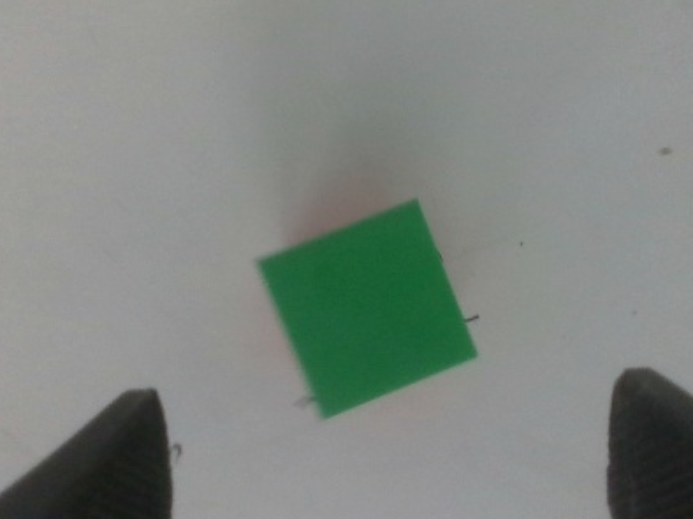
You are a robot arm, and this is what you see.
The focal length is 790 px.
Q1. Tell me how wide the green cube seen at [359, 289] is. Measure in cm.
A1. 4.4

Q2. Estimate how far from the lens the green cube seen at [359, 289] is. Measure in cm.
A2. 20.7

